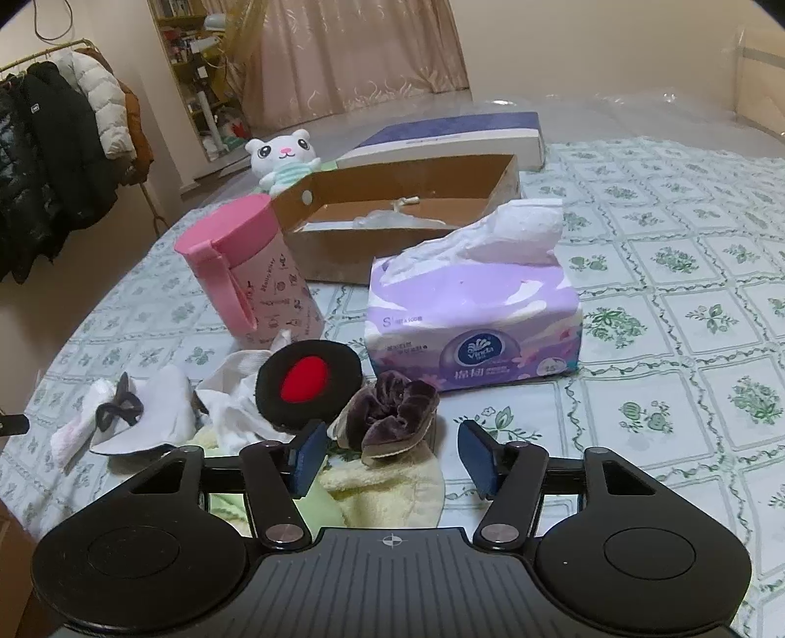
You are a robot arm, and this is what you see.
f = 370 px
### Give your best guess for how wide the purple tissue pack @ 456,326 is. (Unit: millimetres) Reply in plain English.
To fit around the purple tissue pack @ 456,326, the fingers should spread 80 mm.

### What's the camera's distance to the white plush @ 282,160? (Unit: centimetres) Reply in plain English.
Along the camera's viewing axis, the white plush @ 282,160 is 57.9 cm out.

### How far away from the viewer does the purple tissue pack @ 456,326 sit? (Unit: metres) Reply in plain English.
Relative to the camera, the purple tissue pack @ 456,326 sits at a depth of 0.211 m.

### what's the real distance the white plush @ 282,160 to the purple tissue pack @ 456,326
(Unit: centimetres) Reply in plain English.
The segment joining the white plush @ 282,160 and the purple tissue pack @ 456,326 has a length of 53.5 cm.

